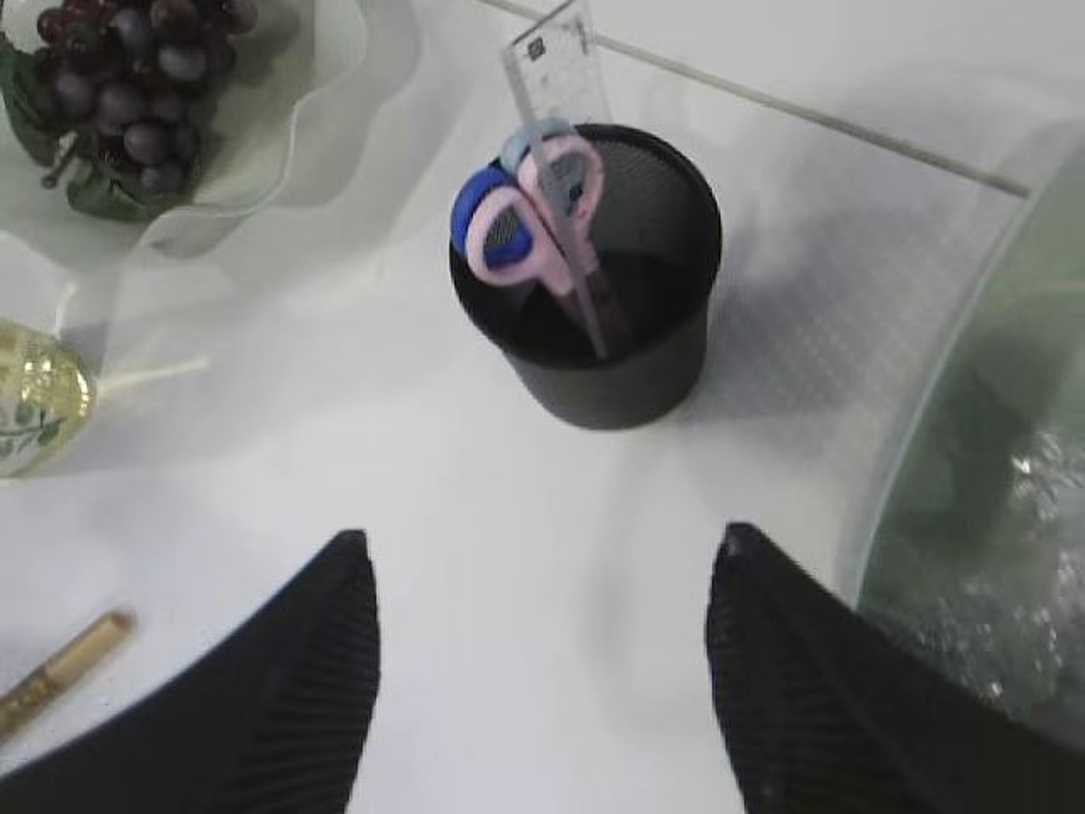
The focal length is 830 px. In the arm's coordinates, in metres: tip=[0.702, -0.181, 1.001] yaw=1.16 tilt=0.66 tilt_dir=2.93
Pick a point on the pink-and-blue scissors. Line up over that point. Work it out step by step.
Pink-and-blue scissors: pixel (511, 223)
Going straight down, the gripper lands at: (612, 551)
Gap right in the image ≈ -0.023 m
Gap up in the image ≈ 0.098 m
Image right, in the arm's axes = (cos(yaw), sin(yaw)) = (cos(1.16), sin(1.16)) = (0.399, 0.917)
Image up, in the arm's axes = (-sin(yaw), cos(yaw)) = (-0.917, 0.399)
Move = gap right × image right + gap up × image up = -0.023 × (0.399, 0.917) + 0.098 × (-0.917, 0.399) = (-0.099, 0.018) m
Goal = tip + move = (0.702, -0.181) + (-0.099, 0.018) = (0.603, -0.163) m
Length of the move = √((-0.099)² + 0.018²) = 0.101 m
Lined up before the move (within 0.02 m)? 0.101 ≥ 0.02, so no
